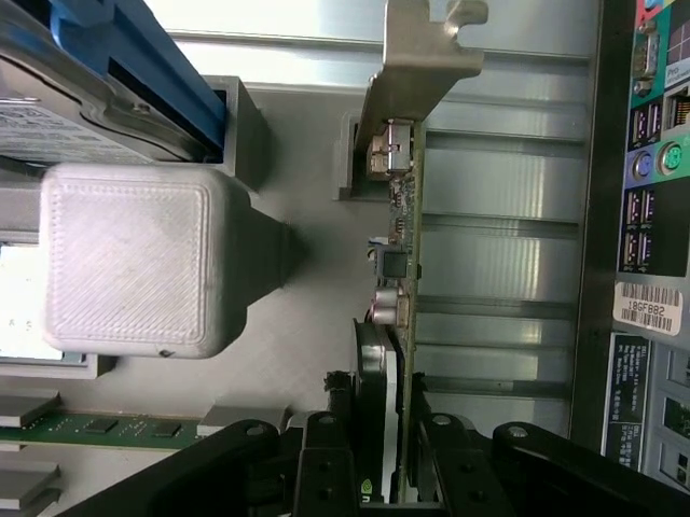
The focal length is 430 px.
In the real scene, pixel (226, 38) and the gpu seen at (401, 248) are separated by fourteen centimetres, point to point.
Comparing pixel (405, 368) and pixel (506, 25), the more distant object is pixel (506, 25).
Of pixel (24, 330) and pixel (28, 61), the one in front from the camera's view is pixel (28, 61).
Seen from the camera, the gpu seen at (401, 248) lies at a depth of thirteen centimetres.
